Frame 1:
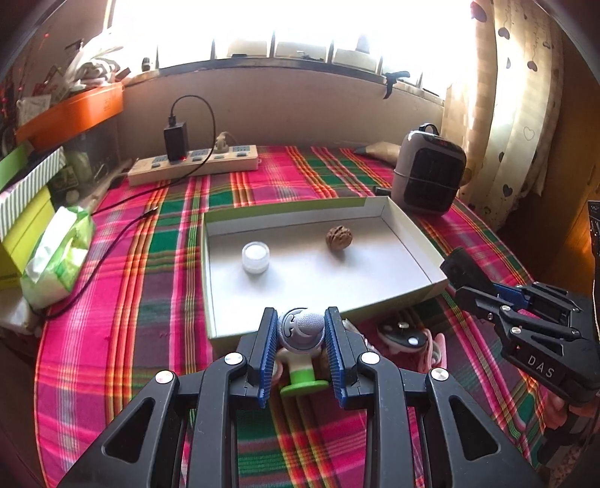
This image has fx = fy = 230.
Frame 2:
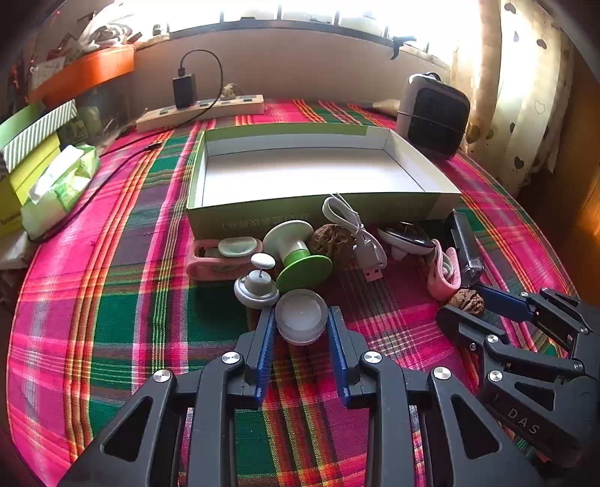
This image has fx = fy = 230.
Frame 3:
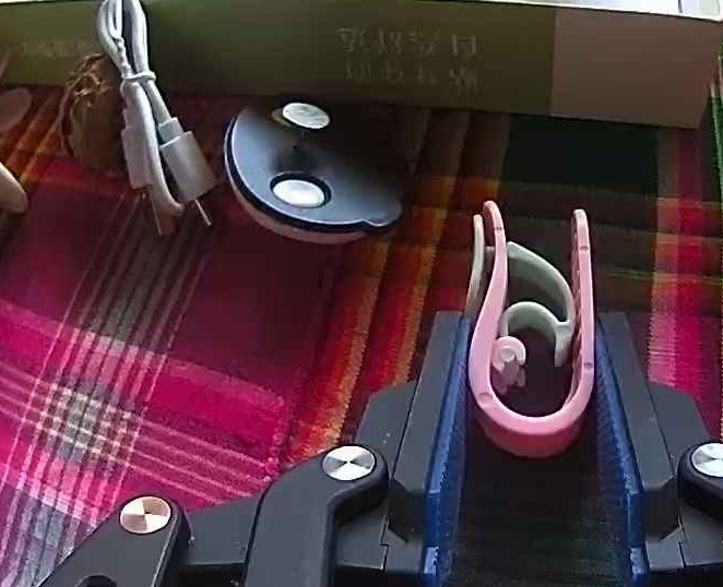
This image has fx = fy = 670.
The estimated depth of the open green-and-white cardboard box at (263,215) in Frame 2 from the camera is 14.5 cm.
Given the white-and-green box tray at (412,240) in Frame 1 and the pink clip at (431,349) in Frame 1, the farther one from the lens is the white-and-green box tray.
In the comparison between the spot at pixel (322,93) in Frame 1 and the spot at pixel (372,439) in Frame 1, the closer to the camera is the spot at pixel (372,439) in Frame 1.
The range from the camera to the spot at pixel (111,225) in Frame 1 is 25.1 cm.
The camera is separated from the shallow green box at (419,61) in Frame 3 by 14.8 cm.
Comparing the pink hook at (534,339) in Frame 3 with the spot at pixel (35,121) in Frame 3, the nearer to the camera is the pink hook at (534,339) in Frame 3.
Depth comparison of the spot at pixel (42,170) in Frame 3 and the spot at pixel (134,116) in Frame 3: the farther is the spot at pixel (42,170) in Frame 3.
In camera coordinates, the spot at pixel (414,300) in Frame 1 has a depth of 20.0 cm.
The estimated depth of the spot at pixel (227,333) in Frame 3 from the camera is 14.5 cm.
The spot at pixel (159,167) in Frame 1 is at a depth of 33.7 cm.
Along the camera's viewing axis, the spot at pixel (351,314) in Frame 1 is 16.9 cm out.
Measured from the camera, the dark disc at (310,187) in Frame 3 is 13.4 cm away.
